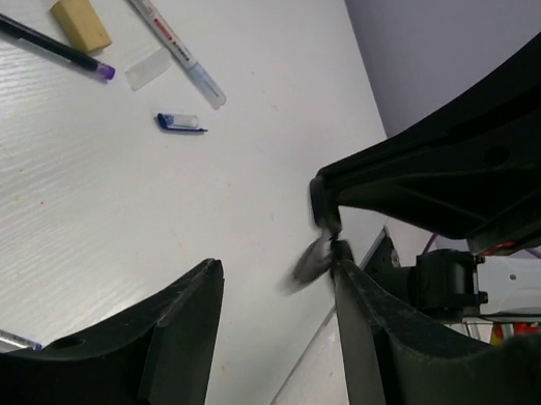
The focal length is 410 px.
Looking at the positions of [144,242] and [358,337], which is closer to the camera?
[358,337]

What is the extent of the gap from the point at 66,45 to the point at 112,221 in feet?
0.388

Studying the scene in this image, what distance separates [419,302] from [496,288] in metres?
0.089

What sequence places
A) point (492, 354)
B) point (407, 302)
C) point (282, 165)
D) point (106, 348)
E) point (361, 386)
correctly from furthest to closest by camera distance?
point (407, 302) > point (282, 165) > point (361, 386) > point (106, 348) > point (492, 354)

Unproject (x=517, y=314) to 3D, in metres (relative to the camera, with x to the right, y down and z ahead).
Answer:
(0.284, 0.128, 0.442)

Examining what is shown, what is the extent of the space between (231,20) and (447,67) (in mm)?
406

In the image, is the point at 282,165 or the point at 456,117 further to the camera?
the point at 282,165

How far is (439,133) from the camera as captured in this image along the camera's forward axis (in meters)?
0.162

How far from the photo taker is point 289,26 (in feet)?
1.644

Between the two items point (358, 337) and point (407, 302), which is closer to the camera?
point (358, 337)

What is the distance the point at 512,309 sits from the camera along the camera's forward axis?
1.407 feet

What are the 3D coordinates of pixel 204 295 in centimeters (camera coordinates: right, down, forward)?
(-1.9, 2.8, 11.9)

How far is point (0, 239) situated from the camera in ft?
0.738

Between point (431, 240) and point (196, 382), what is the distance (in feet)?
2.451

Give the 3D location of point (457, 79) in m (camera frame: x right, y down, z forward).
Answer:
(0.304, -0.201, 0.650)

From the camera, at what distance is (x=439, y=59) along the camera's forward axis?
2.143 ft

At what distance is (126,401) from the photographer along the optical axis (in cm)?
6.6

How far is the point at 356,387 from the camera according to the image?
0.099 m

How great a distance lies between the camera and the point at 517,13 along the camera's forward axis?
0.575m

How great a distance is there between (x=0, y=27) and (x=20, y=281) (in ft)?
0.472

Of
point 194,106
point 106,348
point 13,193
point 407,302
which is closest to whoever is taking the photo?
point 106,348

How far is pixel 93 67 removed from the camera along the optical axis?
28.0 centimetres

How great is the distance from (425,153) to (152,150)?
0.215 metres
